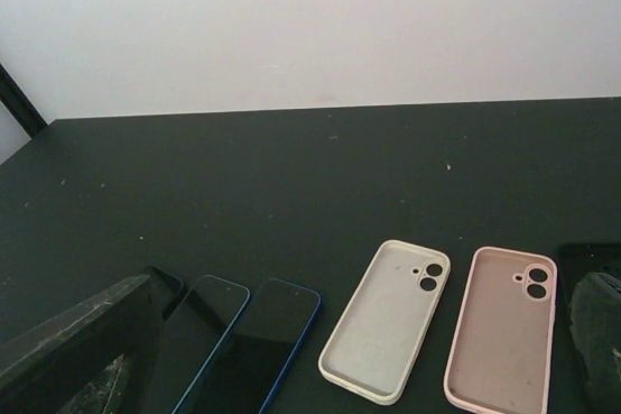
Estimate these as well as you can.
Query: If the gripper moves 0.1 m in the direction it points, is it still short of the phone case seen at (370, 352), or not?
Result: Yep.
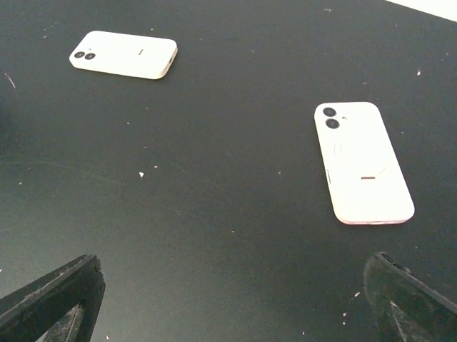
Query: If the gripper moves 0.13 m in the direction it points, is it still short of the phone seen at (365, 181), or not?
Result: Yep.
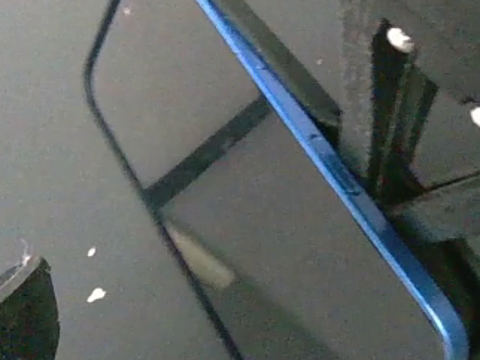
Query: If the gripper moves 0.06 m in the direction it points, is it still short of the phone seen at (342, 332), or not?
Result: Nope.
